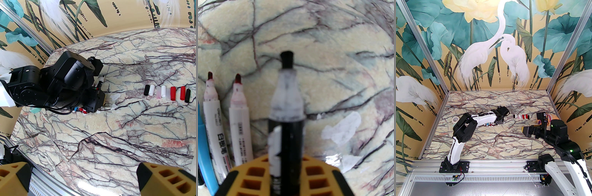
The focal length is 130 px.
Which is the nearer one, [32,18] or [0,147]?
[0,147]

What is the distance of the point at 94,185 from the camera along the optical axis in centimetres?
30.1

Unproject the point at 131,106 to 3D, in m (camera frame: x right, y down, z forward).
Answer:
(0.101, 0.025, 0.374)

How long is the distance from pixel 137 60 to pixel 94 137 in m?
0.31

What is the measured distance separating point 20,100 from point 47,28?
71.4 centimetres

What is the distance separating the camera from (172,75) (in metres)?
0.35

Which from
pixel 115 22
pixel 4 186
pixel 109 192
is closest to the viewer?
pixel 4 186

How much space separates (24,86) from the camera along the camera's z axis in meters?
0.20

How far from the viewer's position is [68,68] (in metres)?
0.23

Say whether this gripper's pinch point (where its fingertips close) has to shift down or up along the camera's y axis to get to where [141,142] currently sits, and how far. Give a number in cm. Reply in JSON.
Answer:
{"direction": "down", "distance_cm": 6.6}

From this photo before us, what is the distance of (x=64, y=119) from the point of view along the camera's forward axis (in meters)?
0.48

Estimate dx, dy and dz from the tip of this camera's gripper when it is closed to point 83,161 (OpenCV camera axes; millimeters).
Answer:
(-33, 144, 266)

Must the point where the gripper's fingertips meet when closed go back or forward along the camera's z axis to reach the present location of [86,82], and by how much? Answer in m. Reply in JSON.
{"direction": "forward", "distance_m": 0.172}

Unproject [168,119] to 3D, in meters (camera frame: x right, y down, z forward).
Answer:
(0.192, 0.055, 0.301)

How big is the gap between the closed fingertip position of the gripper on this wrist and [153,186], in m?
0.05

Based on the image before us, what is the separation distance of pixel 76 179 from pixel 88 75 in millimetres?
308

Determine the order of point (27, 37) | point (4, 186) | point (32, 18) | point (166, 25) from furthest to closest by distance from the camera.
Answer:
1. point (27, 37)
2. point (32, 18)
3. point (166, 25)
4. point (4, 186)

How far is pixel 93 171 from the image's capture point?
325 millimetres

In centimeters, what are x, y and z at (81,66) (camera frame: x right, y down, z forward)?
(-3.0, -5.8, 23.2)

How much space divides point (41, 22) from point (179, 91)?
84.5 cm

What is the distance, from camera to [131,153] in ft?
1.01

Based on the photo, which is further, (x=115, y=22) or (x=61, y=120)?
(x=115, y=22)

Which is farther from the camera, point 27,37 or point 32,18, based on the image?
point 27,37

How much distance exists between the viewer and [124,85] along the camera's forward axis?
0.42 meters

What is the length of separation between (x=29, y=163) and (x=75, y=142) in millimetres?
261

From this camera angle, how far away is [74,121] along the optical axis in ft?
1.48

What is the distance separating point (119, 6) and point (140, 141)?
1.839ft
